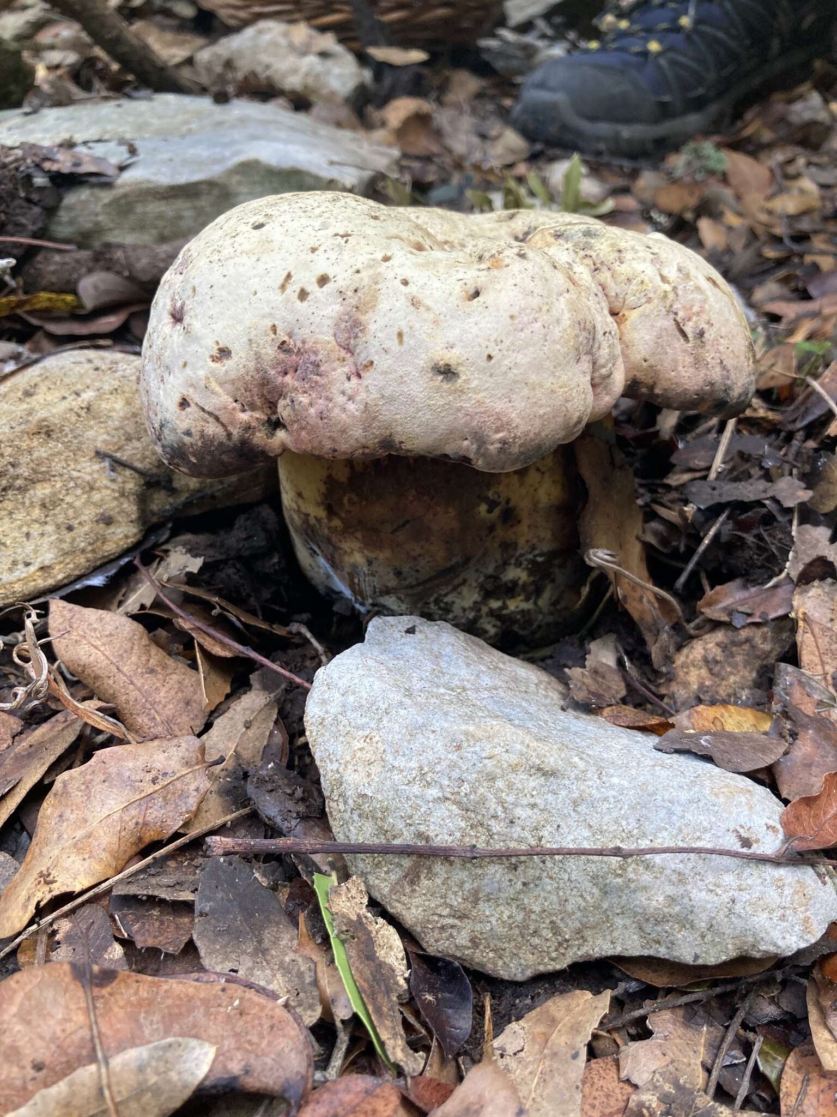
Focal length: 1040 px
(1) Estimate how far from the lens the small rock located at x=281, y=64 is. Answer in millimeters. Just the number.
Solution: 563
(2) From end to end, how long is the wolf bolete mushroom? Answer in millimeters. Just the number.
Solution: 135
(3) how far is it the mushroom stem located at x=442, y=541 to the bare stick located at x=218, y=635
Answer in millimeters. Just the number.
Solution: 63
(4) Quick one: depth of the black boot sole? Answer in millimeters. Just the number.
Solution: 550
(5) the depth at the dry brown leaf located at x=619, y=529? Answer in millimeters. Just the number.
Solution: 284
